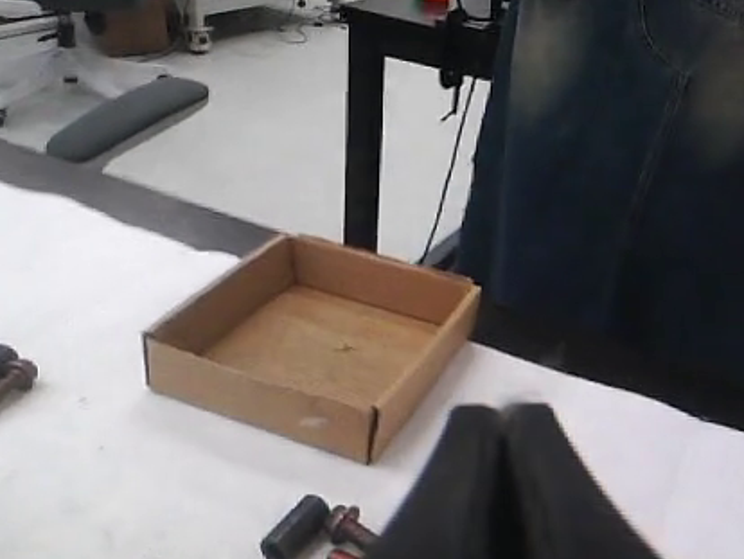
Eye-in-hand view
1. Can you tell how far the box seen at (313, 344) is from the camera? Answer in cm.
58.3 cm
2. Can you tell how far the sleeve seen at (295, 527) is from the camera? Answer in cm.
42.4 cm
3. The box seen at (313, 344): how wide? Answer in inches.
6.3 in
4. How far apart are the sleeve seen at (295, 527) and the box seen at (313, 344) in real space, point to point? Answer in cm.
17.4 cm
